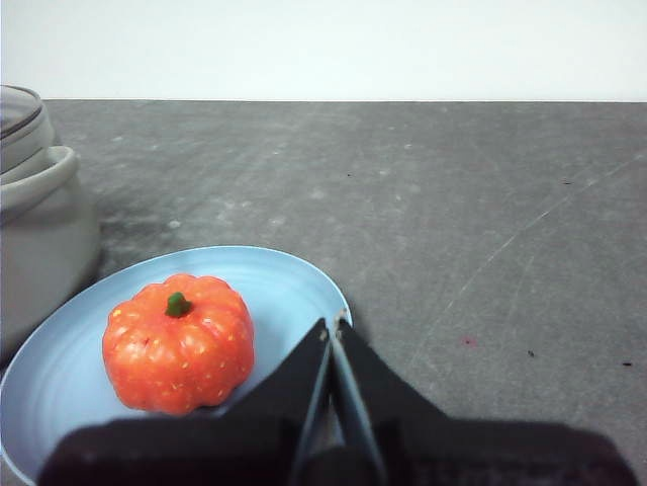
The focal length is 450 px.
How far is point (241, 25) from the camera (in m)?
0.746
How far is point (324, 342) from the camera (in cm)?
10.9
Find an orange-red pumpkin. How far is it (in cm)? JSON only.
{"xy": [178, 343], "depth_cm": 23.0}
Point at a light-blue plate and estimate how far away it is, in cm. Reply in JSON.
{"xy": [62, 353], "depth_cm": 29.2}
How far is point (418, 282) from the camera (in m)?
0.344
